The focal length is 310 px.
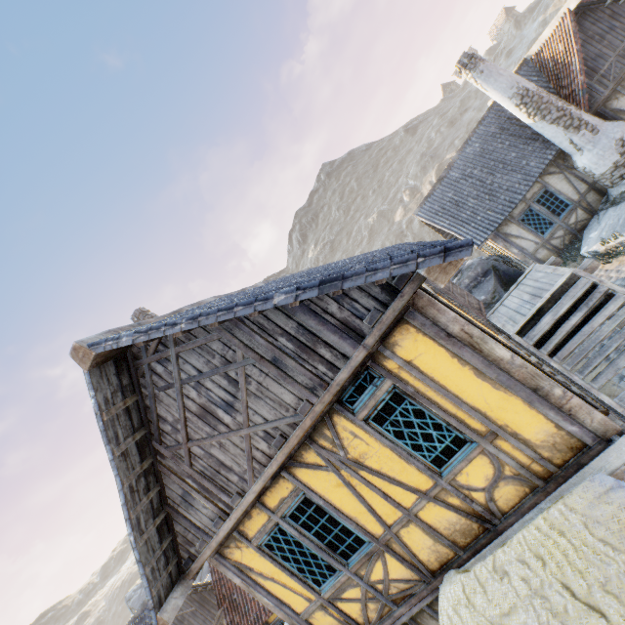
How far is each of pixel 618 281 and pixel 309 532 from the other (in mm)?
11301

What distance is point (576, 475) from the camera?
374cm

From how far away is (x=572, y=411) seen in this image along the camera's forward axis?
3.76 meters

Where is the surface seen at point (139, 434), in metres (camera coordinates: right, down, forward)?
(-2.59, 1.82, 4.67)

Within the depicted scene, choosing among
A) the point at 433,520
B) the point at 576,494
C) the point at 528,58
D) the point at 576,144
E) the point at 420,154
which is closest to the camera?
the point at 576,494

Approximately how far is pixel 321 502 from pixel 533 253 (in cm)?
1368

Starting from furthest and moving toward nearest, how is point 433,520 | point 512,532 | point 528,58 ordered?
point 528,58
point 433,520
point 512,532

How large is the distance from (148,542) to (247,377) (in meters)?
3.06

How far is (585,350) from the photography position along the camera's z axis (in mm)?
5754

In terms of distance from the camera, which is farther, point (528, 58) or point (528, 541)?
point (528, 58)

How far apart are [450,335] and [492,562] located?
2.89 meters

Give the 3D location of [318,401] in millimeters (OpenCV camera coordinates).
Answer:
(83, 1166, 4078)

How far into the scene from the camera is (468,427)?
4.04 m

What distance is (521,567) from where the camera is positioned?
355 centimetres

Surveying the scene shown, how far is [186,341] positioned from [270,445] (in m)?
1.90

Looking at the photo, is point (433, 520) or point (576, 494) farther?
point (433, 520)

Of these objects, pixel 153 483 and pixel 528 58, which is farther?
pixel 528 58

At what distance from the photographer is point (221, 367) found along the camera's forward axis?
431 cm

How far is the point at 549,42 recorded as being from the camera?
12.0 metres

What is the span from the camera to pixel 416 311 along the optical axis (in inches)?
154

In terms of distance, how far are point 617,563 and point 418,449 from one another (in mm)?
1984

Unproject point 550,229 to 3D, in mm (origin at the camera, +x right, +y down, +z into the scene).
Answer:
(9868, -3465, 12969)

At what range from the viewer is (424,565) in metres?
4.61
